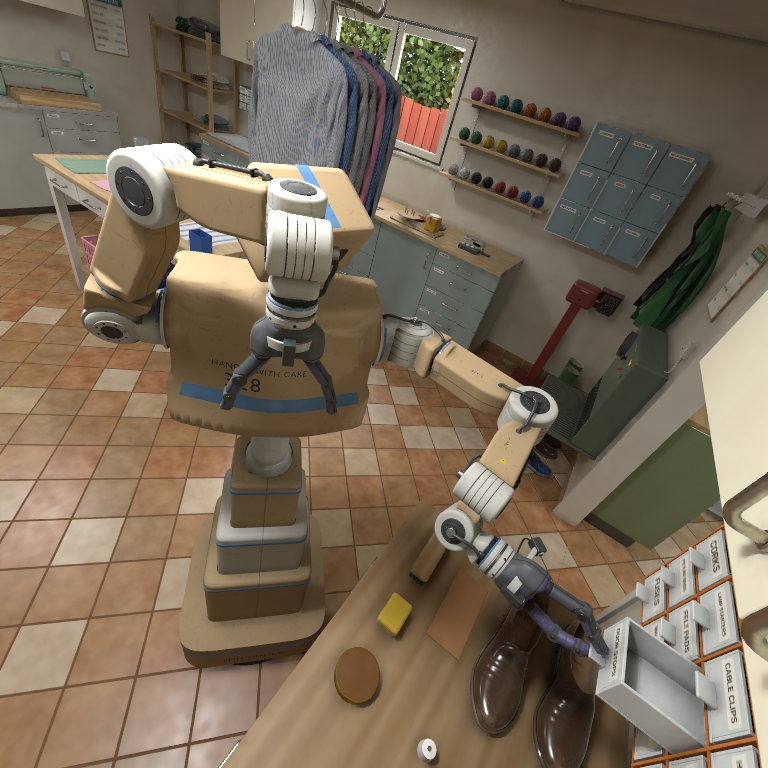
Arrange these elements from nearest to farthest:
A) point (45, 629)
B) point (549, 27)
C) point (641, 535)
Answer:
point (45, 629)
point (641, 535)
point (549, 27)

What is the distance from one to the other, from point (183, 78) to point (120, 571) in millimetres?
4735

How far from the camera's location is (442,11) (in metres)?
2.789

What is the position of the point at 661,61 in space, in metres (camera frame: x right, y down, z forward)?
(1.684, -1.957, 2.296)

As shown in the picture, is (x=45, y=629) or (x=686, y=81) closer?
(x=45, y=629)

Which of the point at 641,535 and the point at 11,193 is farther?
the point at 11,193

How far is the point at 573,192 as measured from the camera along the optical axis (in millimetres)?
2602

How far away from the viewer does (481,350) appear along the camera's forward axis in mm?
3670

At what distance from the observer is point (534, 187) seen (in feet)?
9.627

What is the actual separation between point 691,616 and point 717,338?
1422 millimetres

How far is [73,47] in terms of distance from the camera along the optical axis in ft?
11.715

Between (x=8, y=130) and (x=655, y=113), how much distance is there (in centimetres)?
487.5

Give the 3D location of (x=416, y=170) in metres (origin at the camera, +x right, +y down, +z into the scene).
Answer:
(0.290, -1.906, 3.377)

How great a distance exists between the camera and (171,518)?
1.749 metres

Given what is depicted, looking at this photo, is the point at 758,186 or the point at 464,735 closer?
the point at 464,735

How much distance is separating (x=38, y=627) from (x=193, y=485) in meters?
0.712

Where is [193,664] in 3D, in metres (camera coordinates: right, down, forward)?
(-0.679, 1.000, 1.349)

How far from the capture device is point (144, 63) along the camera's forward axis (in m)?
4.061

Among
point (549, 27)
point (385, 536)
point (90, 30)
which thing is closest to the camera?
point (385, 536)

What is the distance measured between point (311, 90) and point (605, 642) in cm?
174.2

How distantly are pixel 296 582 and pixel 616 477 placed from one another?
171.4 cm

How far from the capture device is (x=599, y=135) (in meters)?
2.403

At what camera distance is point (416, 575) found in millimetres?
868
